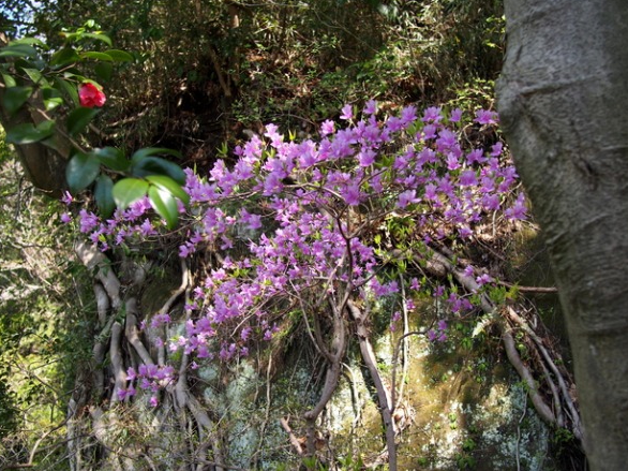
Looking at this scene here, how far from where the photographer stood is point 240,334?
12.1 feet

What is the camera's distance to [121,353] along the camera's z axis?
4640mm

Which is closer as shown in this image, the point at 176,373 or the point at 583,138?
the point at 583,138

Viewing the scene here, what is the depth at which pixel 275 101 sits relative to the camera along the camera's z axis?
4.71 metres

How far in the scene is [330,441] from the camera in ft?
10.9

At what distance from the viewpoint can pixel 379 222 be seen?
3.58 metres

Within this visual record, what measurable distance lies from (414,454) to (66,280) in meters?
3.49

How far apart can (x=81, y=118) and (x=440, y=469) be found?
2.62 metres

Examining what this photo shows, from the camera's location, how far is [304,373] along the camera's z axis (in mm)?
3745

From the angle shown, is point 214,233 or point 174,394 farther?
point 174,394

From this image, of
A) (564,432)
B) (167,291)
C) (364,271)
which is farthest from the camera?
(167,291)

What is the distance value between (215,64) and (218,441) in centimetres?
281

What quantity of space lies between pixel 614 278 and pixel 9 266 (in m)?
5.48

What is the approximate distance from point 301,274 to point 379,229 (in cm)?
92

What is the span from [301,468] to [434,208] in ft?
4.92

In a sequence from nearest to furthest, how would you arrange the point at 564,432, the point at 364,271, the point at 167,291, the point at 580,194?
the point at 580,194 < the point at 564,432 < the point at 364,271 < the point at 167,291

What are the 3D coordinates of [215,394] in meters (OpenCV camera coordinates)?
(-0.60, 0.97, 3.98)

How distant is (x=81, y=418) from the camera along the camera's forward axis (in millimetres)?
4033

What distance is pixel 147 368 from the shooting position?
3.71m

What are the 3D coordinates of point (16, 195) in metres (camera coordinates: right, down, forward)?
(-2.54, -0.34, 5.58)

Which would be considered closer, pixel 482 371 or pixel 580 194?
pixel 580 194

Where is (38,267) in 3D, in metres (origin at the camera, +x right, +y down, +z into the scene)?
(-2.34, 0.27, 5.52)

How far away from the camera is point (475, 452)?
3126 millimetres
